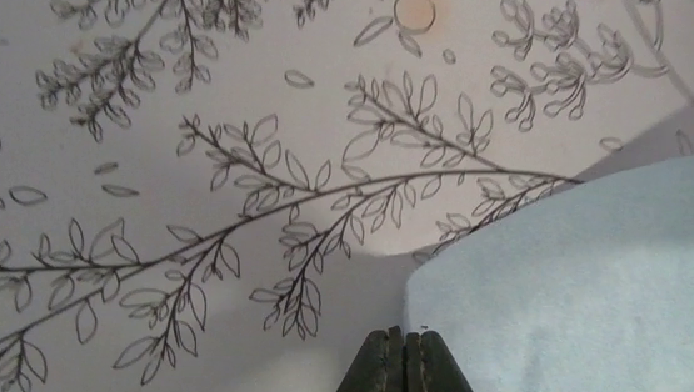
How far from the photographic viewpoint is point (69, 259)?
0.321 ft

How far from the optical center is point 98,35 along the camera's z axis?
9.4 centimetres

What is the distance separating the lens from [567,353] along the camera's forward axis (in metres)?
0.128

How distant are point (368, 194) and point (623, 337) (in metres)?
0.077

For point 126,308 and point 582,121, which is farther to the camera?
point 582,121

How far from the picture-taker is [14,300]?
0.318 ft

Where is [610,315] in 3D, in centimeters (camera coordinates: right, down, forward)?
(6.5, 2.9, 12.9)

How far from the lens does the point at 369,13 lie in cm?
10.5

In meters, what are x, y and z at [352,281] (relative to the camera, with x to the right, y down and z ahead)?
(0.001, 0.017, 0.112)

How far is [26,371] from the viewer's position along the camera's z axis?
0.325 feet

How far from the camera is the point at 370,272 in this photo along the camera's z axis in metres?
0.113

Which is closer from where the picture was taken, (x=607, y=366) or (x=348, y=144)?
(x=348, y=144)

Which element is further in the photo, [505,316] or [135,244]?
[505,316]

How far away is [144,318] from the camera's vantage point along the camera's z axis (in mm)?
103

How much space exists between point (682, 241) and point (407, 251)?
2.90 inches

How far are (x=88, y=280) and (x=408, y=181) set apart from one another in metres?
0.062

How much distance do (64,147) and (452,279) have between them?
0.259ft

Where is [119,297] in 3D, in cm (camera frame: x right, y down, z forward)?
(-4.0, 1.8, 10.1)

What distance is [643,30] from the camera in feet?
0.403

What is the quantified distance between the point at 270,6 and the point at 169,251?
0.049 m

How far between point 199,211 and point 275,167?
0.052 ft
